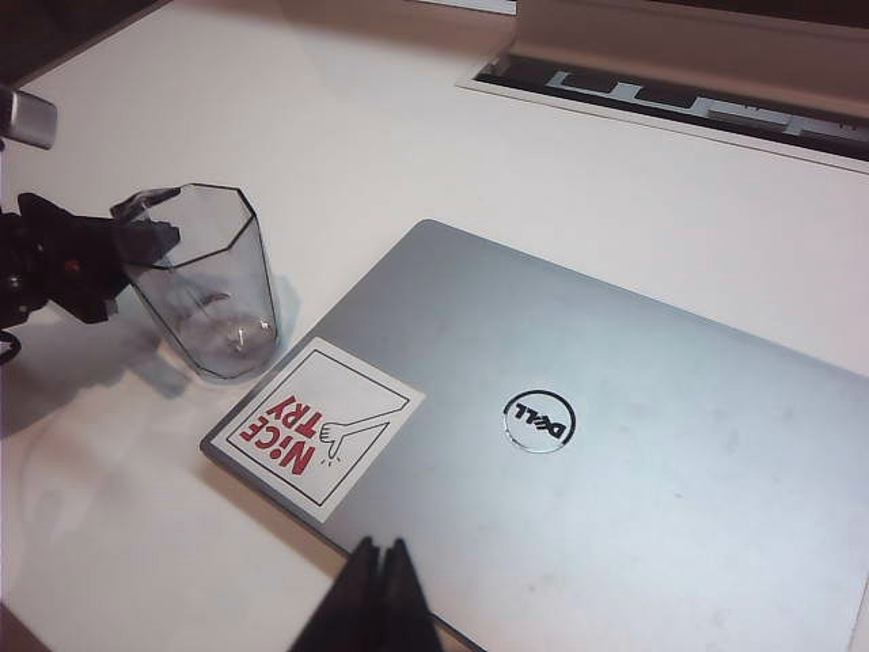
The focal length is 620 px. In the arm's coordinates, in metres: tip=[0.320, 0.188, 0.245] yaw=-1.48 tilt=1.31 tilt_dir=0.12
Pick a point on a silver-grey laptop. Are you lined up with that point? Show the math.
Silver-grey laptop: at (619, 474)
Where the gripper would land if it went straight down: below the image
Gap right in the image ≈ 0.079 m
Gap up in the image ≈ 0.124 m
Image right, in the arm's axes = (cos(yaw), sin(yaw)) = (cos(-1.48), sin(-1.48)) = (0.091, -0.996)
Image up, in the arm's axes = (-sin(yaw), cos(yaw)) = (0.996, 0.091)
Move = gap right · image right + gap up · image up = 0.079 · (0.091, -0.996) + 0.124 · (0.996, 0.091) = (0.131, -0.067) m
Target = tip + move = (0.320, 0.188) + (0.131, -0.067) = (0.451, 0.121) m
Distance to move = √(0.131² + (-0.067)²) = 0.147 m
Lined up (within 0.02 m)? 0.147 ≥ 0.02, so no
